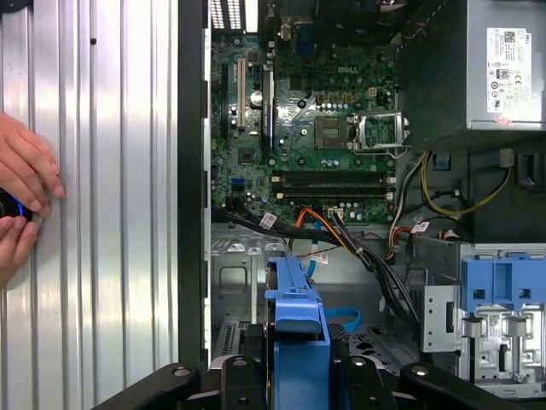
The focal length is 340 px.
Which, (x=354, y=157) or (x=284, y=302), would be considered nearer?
(x=284, y=302)

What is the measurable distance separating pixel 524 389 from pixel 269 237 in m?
0.290

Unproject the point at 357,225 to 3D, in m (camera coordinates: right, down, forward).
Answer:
(0.115, 0.020, 0.453)

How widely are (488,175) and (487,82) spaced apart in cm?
15.4

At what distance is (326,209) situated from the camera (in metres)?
0.433

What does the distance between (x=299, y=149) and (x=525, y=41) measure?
0.251 meters

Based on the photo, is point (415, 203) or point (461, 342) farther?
point (415, 203)

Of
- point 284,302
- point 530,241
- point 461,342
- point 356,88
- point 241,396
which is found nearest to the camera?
point 241,396

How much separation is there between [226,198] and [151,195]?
10.5 cm

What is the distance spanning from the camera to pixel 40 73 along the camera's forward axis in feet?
1.455

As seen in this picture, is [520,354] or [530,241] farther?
[530,241]

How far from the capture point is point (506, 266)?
0.990 ft

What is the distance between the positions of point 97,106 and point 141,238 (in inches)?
7.33

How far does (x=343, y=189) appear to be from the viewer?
1.441 ft

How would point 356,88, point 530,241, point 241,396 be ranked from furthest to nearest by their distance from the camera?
point 356,88 → point 530,241 → point 241,396

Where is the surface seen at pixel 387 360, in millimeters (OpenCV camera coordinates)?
(131, 169, 379)

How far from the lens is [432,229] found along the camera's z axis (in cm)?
45.0

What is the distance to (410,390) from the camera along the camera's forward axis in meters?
0.108

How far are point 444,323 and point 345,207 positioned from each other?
0.183m

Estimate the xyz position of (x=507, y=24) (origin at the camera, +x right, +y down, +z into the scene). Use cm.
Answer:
(21.7, -17.1, 30.8)

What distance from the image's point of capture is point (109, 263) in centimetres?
45.1

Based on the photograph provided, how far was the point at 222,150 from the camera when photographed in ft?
1.433

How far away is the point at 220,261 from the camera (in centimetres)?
45.3
